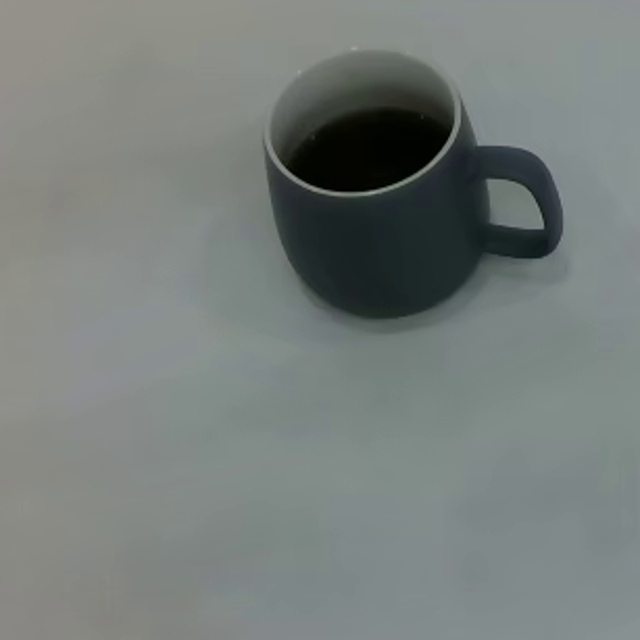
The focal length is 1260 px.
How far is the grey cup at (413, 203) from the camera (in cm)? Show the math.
True size ≈ 11.3 cm
Edge pixels: (346, 55), (454, 293)
Size in the image = √((454 − 346)² + (293 − 55)²) = 261 px
Depth = focal length × true size / size in the image = 1260 × 11.3 / 261 = 54.6 cm
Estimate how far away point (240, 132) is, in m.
0.628
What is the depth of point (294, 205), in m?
0.520
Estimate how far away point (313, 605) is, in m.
0.503
